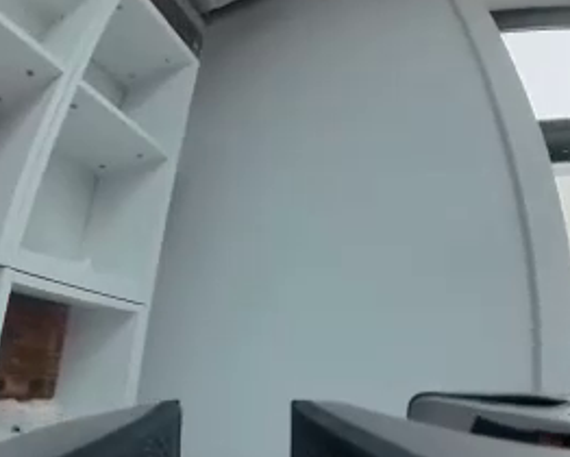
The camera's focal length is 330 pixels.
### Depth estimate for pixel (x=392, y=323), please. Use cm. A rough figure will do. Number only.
74

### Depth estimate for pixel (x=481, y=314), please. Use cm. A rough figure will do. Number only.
68

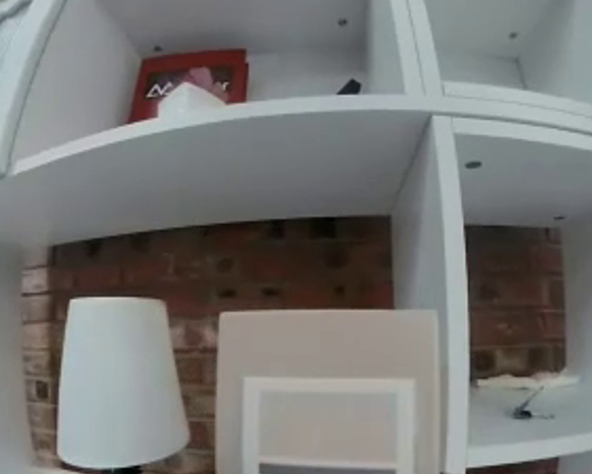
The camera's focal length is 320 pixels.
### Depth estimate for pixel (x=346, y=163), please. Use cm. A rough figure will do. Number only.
32

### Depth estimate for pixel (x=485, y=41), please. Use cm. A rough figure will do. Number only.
49

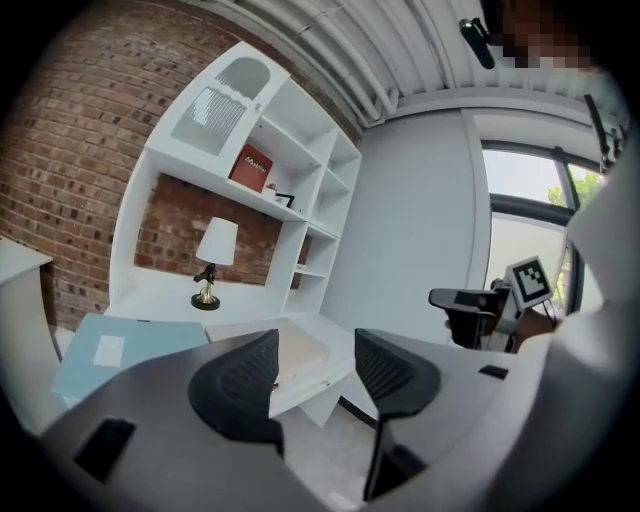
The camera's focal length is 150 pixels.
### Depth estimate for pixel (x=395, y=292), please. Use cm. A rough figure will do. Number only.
94

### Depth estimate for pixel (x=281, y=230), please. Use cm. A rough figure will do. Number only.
89

